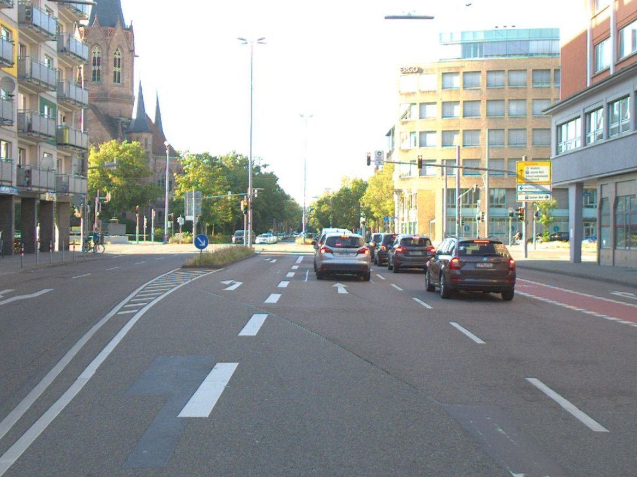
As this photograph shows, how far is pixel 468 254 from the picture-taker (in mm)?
20649

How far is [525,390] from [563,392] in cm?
34

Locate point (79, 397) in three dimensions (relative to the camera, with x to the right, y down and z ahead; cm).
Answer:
(-214, 136, 786)

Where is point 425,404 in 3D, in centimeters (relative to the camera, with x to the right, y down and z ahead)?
(92, 137, 768)

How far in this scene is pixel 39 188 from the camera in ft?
158

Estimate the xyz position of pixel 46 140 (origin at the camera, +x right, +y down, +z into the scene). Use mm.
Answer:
(-15702, -5388, 50170)

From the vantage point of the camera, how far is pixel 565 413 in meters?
7.55

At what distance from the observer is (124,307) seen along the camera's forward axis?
1694cm

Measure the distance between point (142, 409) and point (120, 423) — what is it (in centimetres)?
37

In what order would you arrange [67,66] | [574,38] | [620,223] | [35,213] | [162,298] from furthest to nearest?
[67,66] → [35,213] → [574,38] → [620,223] → [162,298]

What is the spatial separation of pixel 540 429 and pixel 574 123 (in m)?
41.4

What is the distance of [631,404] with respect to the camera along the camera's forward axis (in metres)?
8.09

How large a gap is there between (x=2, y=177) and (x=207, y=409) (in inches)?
1482

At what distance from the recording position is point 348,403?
24.8 feet

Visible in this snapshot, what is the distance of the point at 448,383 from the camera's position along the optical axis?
8830mm

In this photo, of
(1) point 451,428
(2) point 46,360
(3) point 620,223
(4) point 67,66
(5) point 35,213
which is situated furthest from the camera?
(4) point 67,66

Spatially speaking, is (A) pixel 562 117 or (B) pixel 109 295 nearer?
(B) pixel 109 295

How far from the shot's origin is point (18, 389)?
8.38m

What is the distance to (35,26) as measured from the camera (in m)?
49.3

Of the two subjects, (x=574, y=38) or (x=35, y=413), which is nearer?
(x=35, y=413)

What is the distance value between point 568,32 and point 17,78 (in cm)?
2972

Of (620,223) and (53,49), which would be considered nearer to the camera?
(620,223)

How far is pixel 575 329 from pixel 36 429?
1015cm
